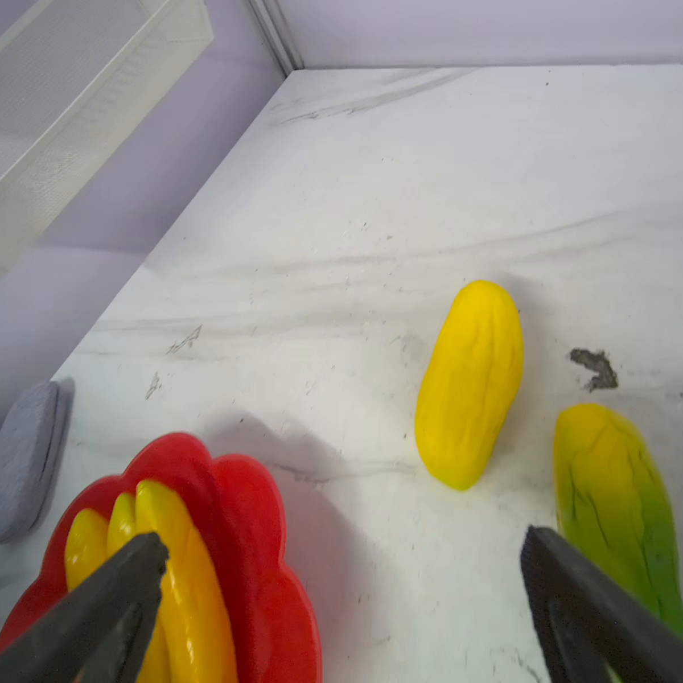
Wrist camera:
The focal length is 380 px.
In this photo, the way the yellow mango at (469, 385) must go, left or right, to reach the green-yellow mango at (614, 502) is right.
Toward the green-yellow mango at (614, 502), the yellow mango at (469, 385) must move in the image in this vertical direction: down.
